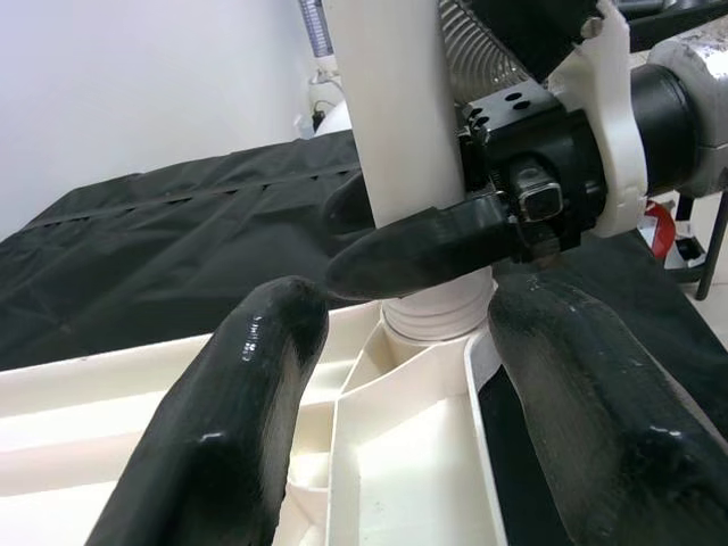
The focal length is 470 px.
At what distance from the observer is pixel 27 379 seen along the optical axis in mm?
242

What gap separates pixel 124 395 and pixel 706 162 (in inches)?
10.98

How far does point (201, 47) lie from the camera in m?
0.836

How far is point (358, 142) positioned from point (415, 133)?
0.022 m

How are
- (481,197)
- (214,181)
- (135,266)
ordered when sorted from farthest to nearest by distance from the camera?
(214,181), (135,266), (481,197)

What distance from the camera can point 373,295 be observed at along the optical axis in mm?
180

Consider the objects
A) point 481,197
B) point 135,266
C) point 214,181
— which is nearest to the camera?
point 481,197

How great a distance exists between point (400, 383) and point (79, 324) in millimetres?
250

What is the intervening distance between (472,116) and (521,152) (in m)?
0.031

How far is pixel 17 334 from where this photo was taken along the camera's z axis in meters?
0.322

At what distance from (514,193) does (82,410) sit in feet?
0.766

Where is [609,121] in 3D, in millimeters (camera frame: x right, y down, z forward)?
(77, -48, 145)

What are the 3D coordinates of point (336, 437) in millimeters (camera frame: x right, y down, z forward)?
(-12, 62, 173)

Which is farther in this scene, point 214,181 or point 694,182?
point 214,181

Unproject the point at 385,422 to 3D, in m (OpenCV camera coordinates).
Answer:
(0.007, 0.061, 0.185)

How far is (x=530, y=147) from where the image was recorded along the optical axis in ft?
0.511

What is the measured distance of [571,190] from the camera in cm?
15.6

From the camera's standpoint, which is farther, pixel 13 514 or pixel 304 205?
pixel 304 205

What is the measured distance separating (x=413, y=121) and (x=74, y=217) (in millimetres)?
473

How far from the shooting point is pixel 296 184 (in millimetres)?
432

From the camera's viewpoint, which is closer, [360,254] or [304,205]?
[360,254]

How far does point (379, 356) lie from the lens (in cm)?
21.0

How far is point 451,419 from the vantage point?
181 millimetres
